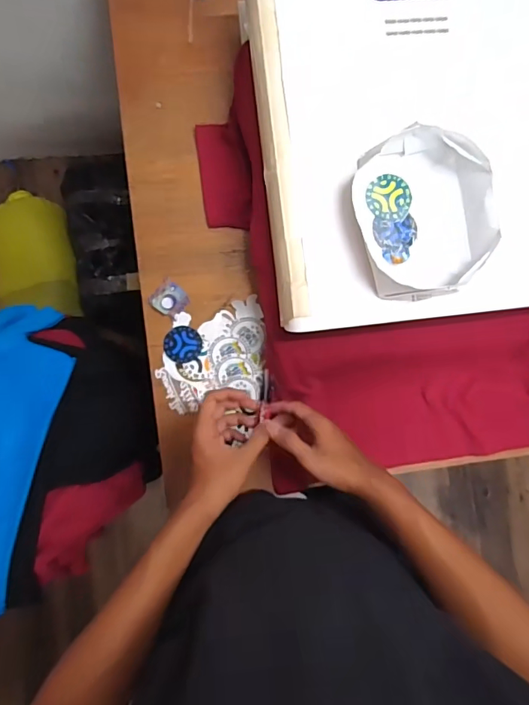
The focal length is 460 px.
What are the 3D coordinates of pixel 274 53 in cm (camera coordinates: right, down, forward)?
(1.3, -36.6, 55.8)

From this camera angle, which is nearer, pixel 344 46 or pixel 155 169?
pixel 344 46

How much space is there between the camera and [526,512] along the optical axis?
155.0 centimetres

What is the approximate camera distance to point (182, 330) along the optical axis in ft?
2.310

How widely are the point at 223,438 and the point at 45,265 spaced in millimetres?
1001

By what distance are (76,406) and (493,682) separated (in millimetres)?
747

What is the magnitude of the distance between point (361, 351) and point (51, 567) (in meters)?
0.686

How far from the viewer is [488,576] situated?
1.411 ft

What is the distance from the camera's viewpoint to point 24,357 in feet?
2.768

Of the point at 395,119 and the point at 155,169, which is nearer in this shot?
the point at 395,119

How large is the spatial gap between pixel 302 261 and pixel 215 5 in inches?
18.82

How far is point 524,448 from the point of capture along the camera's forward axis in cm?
73.9

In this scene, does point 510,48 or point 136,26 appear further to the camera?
point 136,26

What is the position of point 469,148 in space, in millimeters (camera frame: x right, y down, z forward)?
(237, -236, 524)

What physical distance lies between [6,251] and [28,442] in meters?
0.706

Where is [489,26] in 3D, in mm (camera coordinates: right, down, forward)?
(288, -417, 576)

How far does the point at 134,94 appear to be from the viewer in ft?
2.325

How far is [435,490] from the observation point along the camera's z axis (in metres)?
1.548

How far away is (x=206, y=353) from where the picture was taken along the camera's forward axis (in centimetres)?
70.4

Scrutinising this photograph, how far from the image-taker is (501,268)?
0.604 m

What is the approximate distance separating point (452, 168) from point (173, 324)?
435 millimetres
